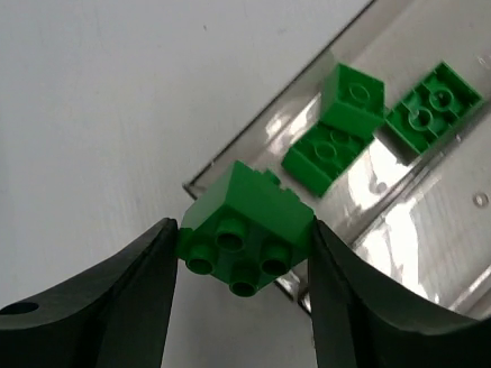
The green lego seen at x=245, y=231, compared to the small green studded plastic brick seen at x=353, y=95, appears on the left side in the image.
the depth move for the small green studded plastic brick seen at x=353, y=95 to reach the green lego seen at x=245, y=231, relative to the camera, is closer
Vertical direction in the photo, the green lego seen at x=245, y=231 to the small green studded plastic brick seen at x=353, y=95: up.
